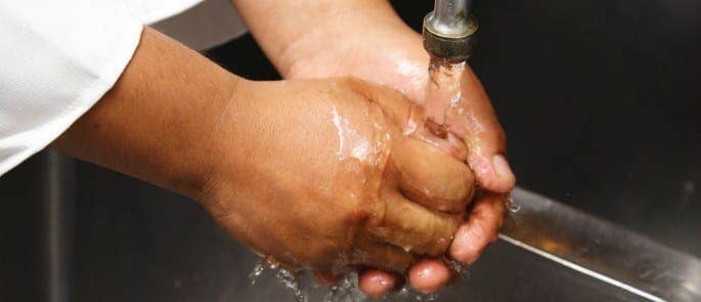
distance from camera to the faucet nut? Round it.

approximately 57cm

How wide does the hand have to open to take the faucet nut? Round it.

approximately 2cm

